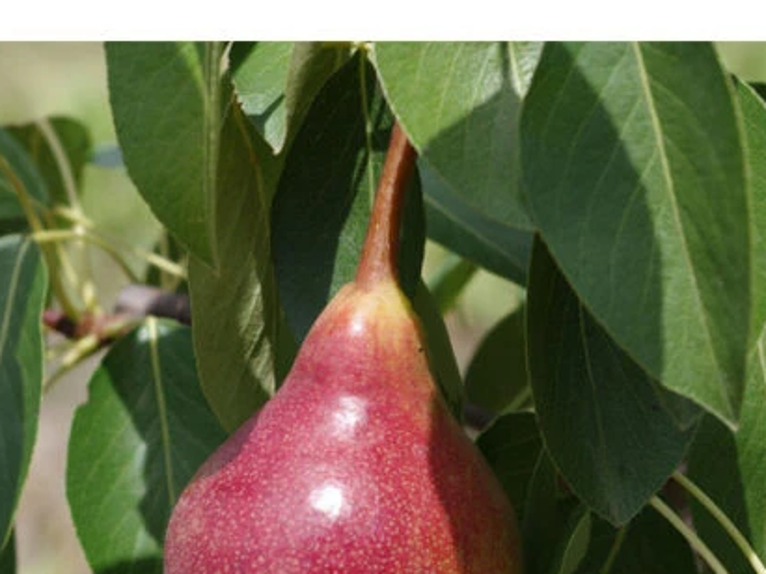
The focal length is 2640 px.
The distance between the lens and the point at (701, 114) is 42.8cm.
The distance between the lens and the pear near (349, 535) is 46.3cm.
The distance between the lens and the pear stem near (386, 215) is 49.1cm.
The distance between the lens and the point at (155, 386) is 57.6cm.
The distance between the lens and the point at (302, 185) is 51.3cm.
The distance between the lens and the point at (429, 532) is 46.8cm.
